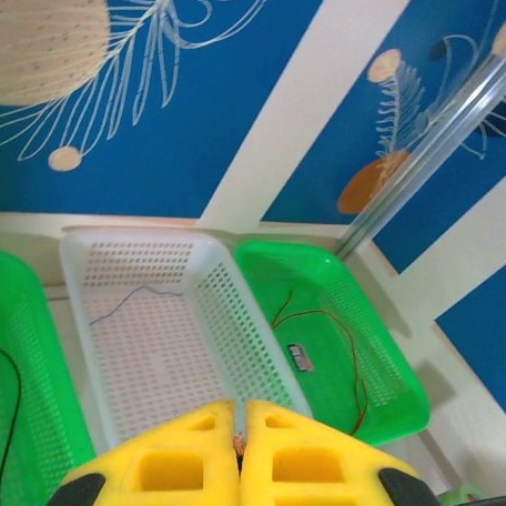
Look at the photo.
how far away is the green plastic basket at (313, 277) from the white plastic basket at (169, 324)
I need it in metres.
0.333 m
